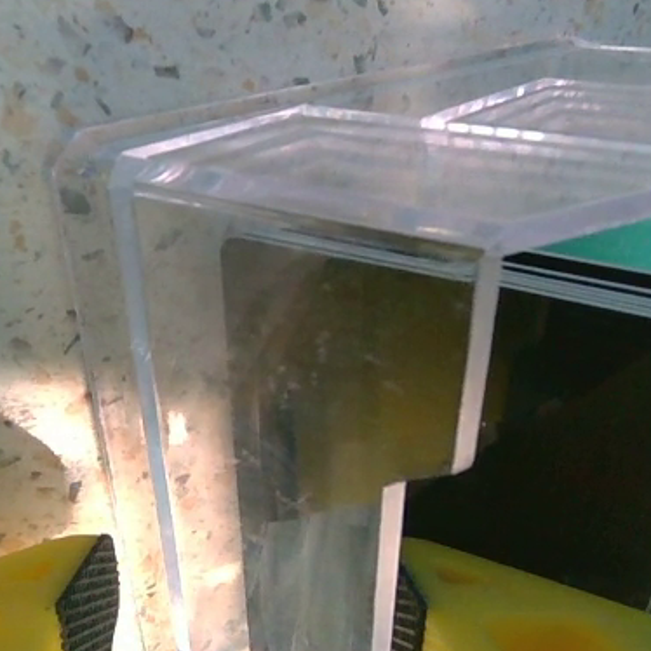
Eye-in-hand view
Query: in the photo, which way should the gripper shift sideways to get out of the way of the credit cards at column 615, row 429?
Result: Left.
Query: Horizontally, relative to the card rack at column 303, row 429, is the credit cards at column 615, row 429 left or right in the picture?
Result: Right.
